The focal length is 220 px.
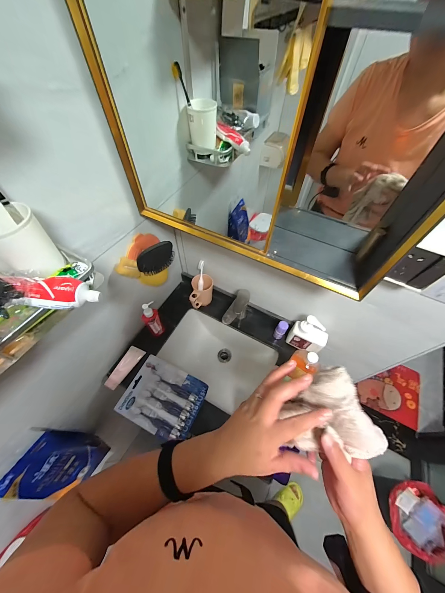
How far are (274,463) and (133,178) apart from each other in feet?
1.95

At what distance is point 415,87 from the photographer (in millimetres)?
639

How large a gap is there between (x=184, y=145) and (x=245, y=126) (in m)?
0.18

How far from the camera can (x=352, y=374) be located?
2.612 ft

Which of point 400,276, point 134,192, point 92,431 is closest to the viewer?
point 400,276

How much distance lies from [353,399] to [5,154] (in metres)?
0.59

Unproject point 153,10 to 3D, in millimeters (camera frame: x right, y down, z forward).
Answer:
(-133, -551, 419)

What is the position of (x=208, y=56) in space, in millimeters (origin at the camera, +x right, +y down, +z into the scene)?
(-36, -640, 580)

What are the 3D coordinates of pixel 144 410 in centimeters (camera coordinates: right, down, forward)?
(-24.3, 35.5, 67.5)

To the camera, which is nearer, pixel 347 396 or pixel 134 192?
pixel 347 396

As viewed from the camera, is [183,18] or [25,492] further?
[25,492]

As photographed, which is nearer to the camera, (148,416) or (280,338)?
(148,416)

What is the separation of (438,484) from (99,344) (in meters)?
1.76

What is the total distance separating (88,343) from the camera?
0.63 m

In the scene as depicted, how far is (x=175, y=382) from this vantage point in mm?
717

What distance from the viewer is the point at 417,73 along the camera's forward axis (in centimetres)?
62.1

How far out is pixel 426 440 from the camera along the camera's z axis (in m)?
1.24

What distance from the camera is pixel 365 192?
638mm

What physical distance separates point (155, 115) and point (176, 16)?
175mm

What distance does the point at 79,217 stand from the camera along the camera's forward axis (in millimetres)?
465

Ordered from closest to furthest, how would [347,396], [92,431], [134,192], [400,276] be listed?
[347,396]
[400,276]
[134,192]
[92,431]

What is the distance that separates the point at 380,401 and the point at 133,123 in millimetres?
1911

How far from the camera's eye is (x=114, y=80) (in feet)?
1.38
